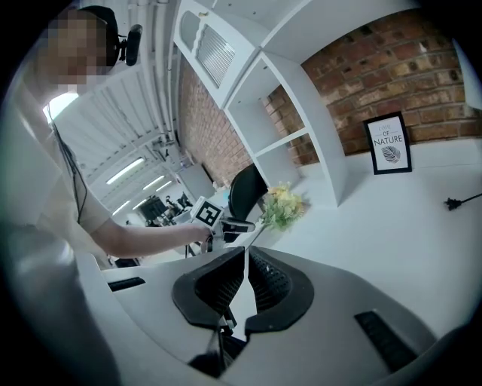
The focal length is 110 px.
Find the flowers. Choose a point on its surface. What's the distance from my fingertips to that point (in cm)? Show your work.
Where the fingertips would meet: at (239, 245), depth ≈ 10.7 cm
Flowers: at (283, 205), depth ≈ 37.2 cm
Forward = object depth - fingertip depth = 37.2 - 10.7 = 26.5 cm
Right of the fingertips ≈ 13.1 cm
Down from the fingertips ≈ -0.8 cm
Distance = √(forward² + right² + down²) = √(26.5² + 13.1² + (-0.8)²) = 29.6 cm
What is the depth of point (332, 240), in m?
0.22
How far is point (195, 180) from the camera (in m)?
2.20
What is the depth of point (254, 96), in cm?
40.7
